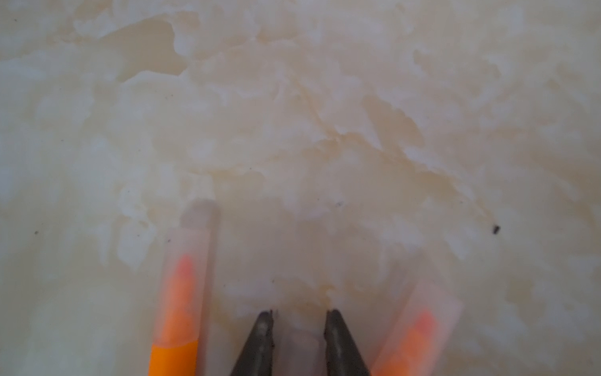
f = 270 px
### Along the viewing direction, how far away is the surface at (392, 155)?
10.8 centimeters

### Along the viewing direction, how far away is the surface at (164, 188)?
10.9 centimeters

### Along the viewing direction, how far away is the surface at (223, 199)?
10.8 centimeters

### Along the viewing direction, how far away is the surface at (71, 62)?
11.8 centimeters

